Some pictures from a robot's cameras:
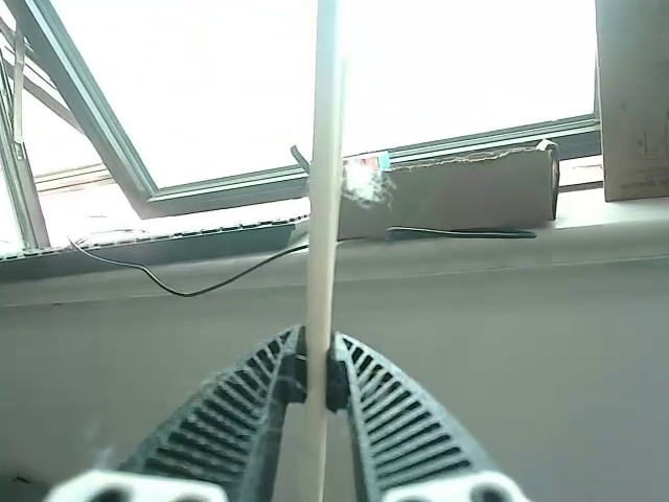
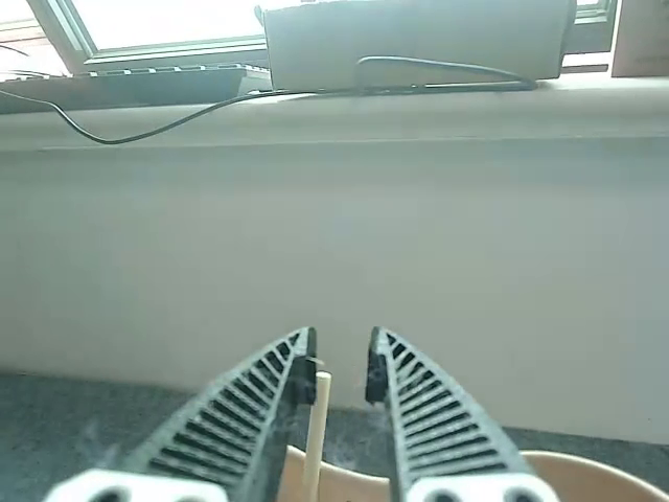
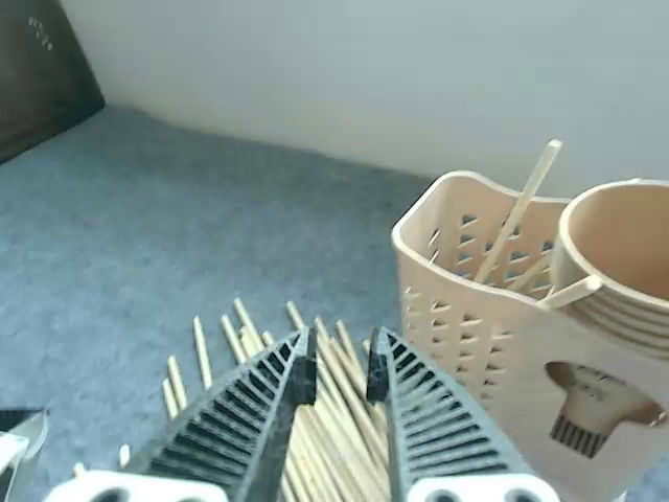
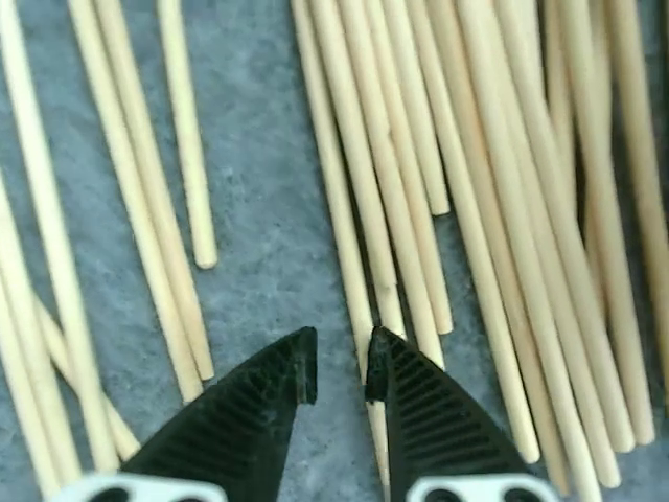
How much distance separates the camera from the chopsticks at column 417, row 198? About 122 millimeters
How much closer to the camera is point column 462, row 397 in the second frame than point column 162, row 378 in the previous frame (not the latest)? 265 millimeters
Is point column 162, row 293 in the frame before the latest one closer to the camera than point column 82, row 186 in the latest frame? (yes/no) No
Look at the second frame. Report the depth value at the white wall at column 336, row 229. About 382 millimeters
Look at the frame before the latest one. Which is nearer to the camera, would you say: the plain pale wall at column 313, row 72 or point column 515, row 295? Point column 515, row 295
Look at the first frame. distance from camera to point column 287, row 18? About 661 millimeters
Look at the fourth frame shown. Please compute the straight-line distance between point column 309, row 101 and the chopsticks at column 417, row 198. About 38 millimeters
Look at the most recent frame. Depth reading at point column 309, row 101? About 123 millimeters
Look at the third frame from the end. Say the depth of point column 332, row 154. About 354 millimeters
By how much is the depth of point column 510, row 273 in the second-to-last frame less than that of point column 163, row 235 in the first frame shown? 180 millimeters
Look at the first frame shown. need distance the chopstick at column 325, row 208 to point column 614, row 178 About 331 millimeters
